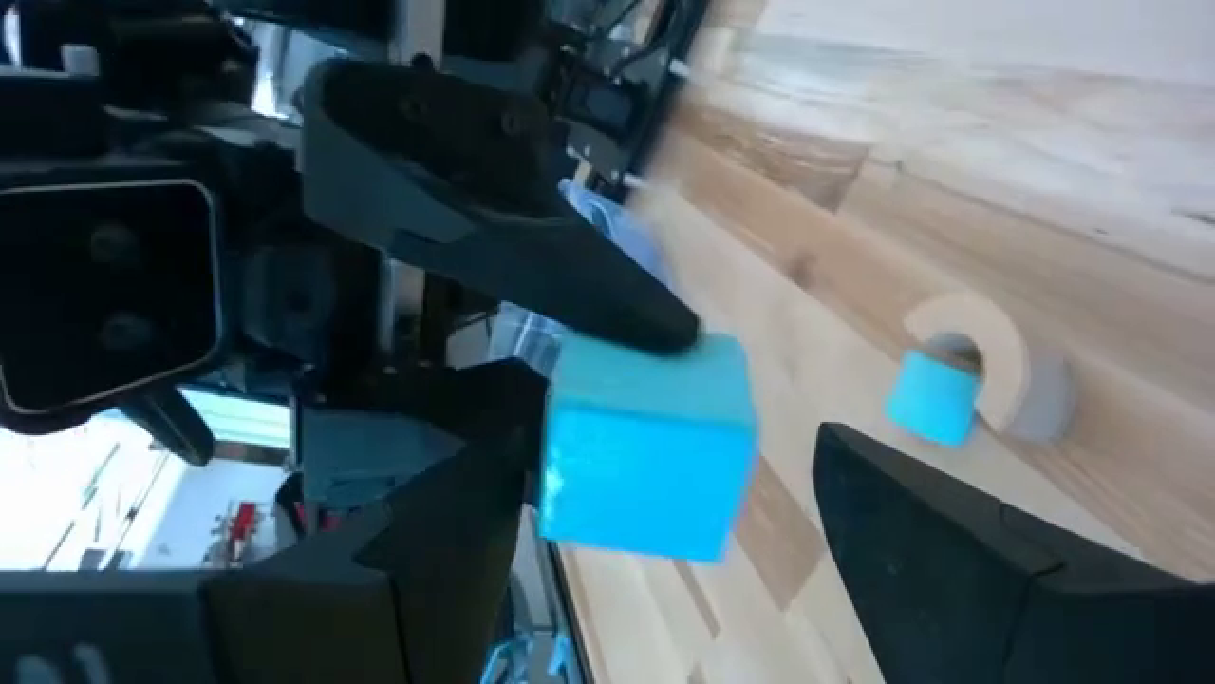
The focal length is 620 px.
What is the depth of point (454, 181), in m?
0.13
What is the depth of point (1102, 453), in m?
0.20
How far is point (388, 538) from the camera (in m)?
0.07
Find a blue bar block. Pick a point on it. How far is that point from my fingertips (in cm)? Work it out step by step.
Where the fingertips would meet: pixel (677, 452), depth ≈ 10.9 cm
Blue bar block: pixel (652, 415), depth ≈ 9.2 cm
Ahead = object depth - fingertip depth = 9.2 - 10.9 = -1.7 cm
Right of the fingertips ≈ -0.5 cm
Down from the fingertips ≈ -0.8 cm
Total distance = √(ahead² + right² + down²) = √((-1.7)² + (-0.5)² + (-0.8)²) = 1.9 cm
